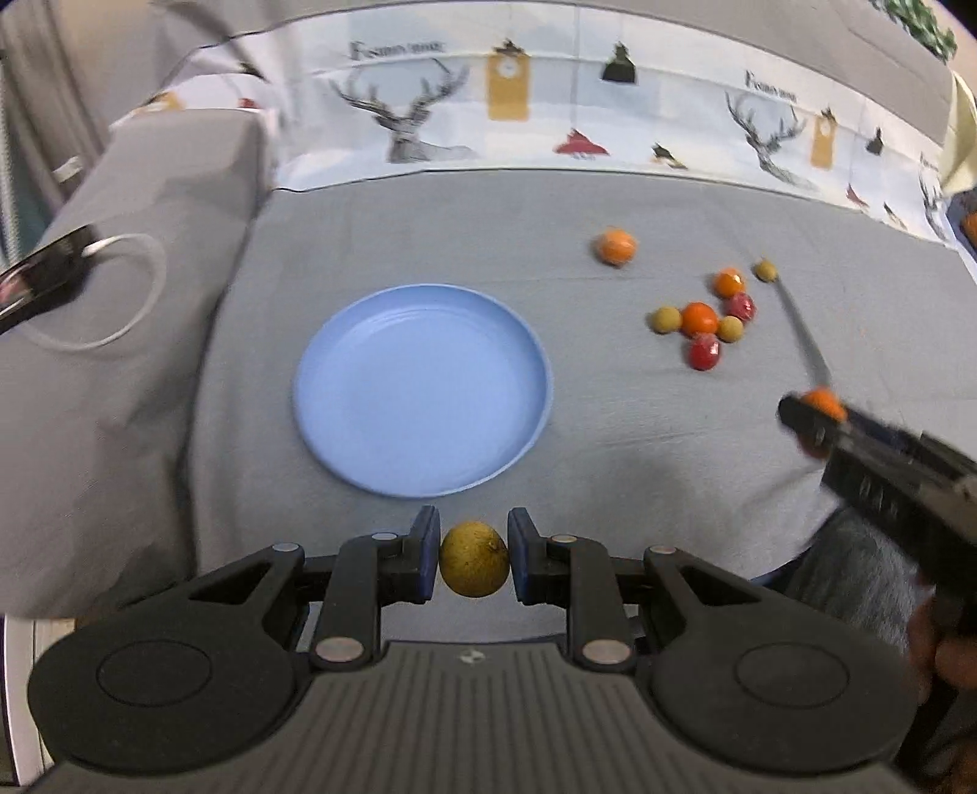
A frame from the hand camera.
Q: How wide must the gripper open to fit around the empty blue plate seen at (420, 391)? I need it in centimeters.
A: around 19.9 centimeters
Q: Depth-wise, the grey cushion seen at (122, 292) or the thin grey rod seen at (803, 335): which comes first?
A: the grey cushion
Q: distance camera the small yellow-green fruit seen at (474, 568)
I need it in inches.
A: around 4.7 inches
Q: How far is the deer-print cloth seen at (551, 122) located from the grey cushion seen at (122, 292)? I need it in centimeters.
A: around 59.9 centimeters
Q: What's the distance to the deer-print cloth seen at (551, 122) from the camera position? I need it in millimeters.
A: around 575 millimeters
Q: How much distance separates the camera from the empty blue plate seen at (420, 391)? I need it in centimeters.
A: around 36.2 centimeters
